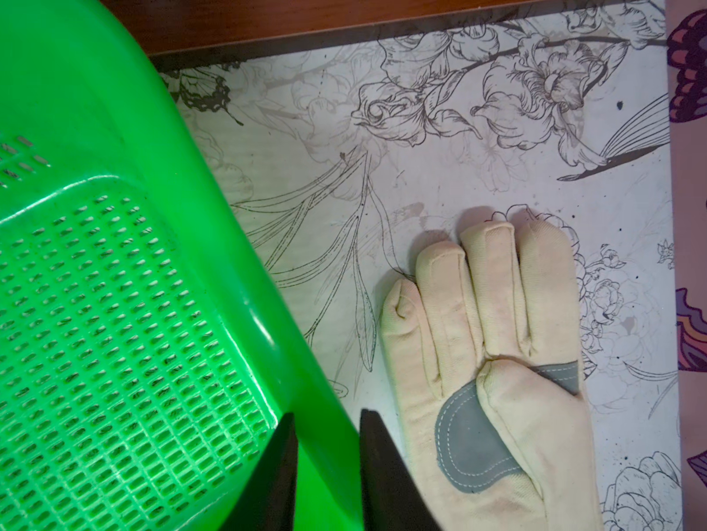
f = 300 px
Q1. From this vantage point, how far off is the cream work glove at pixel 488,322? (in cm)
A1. 20.3 cm

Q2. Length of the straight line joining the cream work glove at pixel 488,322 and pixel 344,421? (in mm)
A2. 150 mm

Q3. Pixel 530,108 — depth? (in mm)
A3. 229 mm

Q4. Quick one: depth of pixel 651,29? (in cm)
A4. 25.4 cm

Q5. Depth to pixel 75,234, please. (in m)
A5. 0.149 m

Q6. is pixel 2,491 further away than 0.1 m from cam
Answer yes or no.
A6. Yes

